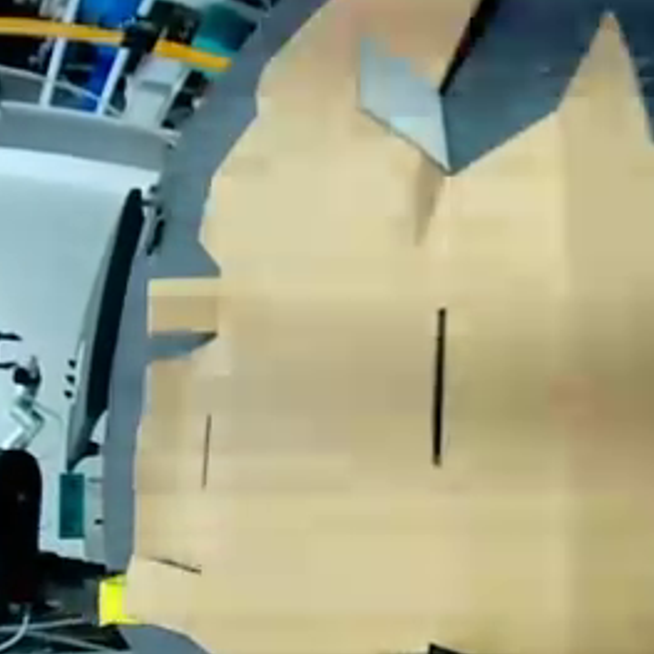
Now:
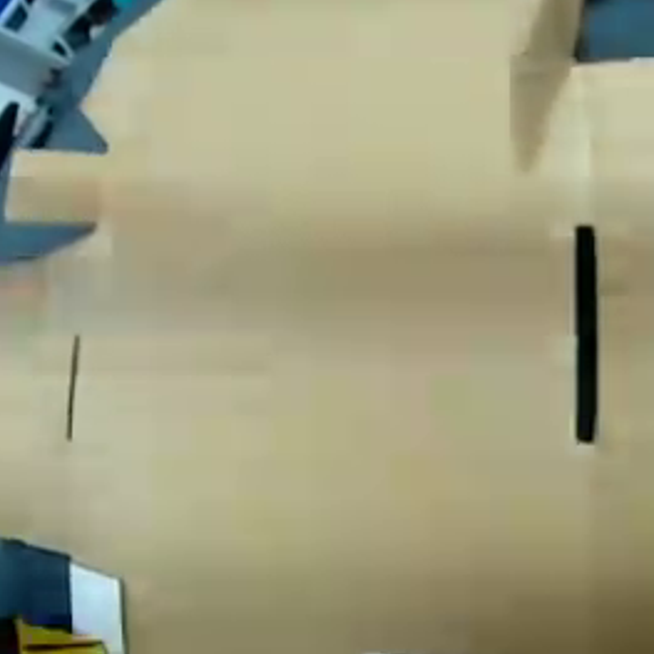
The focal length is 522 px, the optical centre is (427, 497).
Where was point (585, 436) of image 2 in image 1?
[437, 462]
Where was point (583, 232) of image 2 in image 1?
[441, 313]
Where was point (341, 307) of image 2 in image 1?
[327, 389]
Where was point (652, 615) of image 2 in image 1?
[477, 598]
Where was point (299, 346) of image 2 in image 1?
[309, 419]
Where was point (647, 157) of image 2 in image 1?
[481, 227]
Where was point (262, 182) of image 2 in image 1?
[288, 294]
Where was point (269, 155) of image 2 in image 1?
[290, 270]
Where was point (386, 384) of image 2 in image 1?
[347, 442]
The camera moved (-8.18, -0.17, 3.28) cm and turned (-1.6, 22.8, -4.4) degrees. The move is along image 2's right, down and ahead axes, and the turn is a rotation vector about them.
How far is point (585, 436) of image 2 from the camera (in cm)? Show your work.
Match in image 1: (437, 462)
Lens distortion: small
Without the rotation = (437, 462) rotated by (1.6, -22.8, 4.4) degrees = (223, 436)
Disparity in x = 223 - 585 = -362 px
Pixels from centre = 223 - 427 = -204 px
Depth = (focal length × move right - pixels from centre × move ahead) / disparity = (522 × (-8.18) - (-204) × 3.28) / (-362) = (-4269.96 - (-669.12)) / (-362) = -3600.84 / (-362) = 9.9 cm
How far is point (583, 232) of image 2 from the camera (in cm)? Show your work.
Match in image 1: (441, 313)
Lens distortion: too large to triangulate
Depth by eye ≈ 10.0 cm
